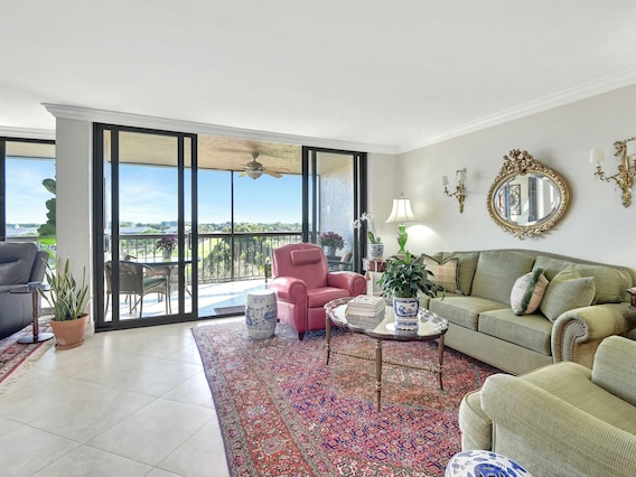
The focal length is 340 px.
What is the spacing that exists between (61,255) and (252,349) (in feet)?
7.57

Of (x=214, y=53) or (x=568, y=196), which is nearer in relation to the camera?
(x=214, y=53)

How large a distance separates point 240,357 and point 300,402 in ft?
3.28

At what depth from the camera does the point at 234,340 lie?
11.8 ft

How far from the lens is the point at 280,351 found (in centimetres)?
330

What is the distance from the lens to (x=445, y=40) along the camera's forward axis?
7.52ft

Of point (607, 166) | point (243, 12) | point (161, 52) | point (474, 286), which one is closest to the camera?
point (243, 12)

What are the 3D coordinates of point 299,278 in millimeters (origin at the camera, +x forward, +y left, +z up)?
(4135, 219, -478)

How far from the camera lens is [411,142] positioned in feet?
16.9

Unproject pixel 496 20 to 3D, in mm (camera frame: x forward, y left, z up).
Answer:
(2053, -1083, 1319)

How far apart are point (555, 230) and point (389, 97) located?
2105 mm

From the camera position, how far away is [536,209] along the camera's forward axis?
3485mm

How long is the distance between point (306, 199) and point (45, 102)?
3073 millimetres

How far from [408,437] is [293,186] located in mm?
5684

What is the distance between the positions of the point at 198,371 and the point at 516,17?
3.37m

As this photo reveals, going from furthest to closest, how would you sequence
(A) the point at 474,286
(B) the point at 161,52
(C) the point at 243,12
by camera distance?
(A) the point at 474,286, (B) the point at 161,52, (C) the point at 243,12

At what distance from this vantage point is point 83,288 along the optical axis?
12.5 feet

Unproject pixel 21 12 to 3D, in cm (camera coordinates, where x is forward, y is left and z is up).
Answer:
(203, 171, 131)

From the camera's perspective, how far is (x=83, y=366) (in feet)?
9.78

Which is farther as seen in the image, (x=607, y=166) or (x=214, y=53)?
(x=607, y=166)

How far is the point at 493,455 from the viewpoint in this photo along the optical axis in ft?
3.73

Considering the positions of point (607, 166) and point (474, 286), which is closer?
point (607, 166)

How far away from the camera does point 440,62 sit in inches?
102
